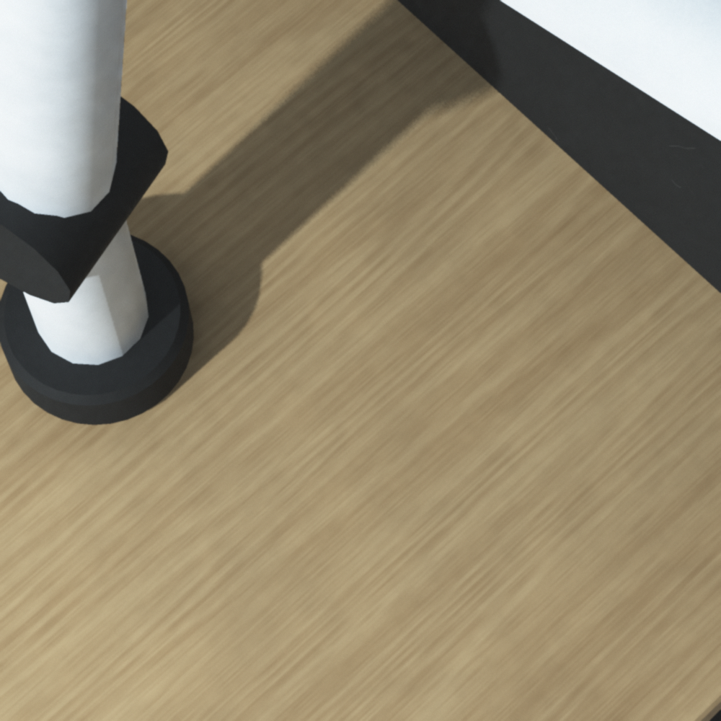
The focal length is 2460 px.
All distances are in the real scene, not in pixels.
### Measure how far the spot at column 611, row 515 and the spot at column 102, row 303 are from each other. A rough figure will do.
~1 ft

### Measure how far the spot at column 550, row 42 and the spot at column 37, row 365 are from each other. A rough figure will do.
~1 ft

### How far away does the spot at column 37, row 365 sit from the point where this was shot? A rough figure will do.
~4 ft

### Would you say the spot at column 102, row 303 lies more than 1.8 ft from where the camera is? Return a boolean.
true

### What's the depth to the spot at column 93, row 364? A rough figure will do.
~4 ft

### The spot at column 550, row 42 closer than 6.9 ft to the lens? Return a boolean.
true

